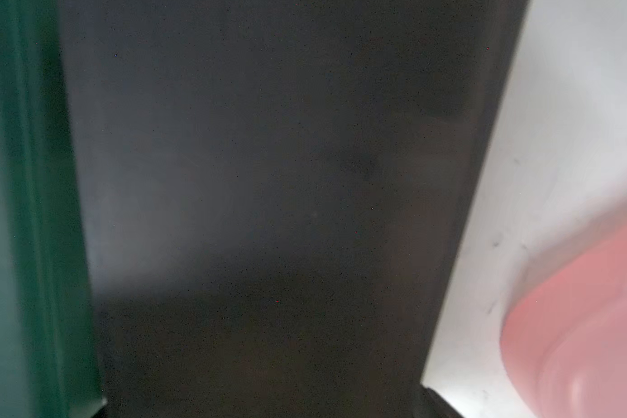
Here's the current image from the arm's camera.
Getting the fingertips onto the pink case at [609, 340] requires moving 0.083 metres right, 0.031 metres up and 0.006 metres back.
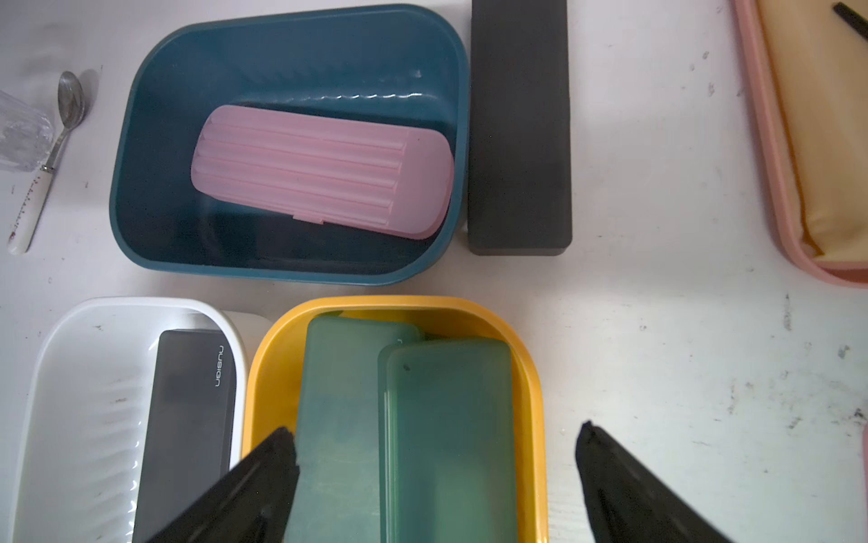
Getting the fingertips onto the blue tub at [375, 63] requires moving 0.047 metres left, 0.115 metres up and 0.210 metres forward.
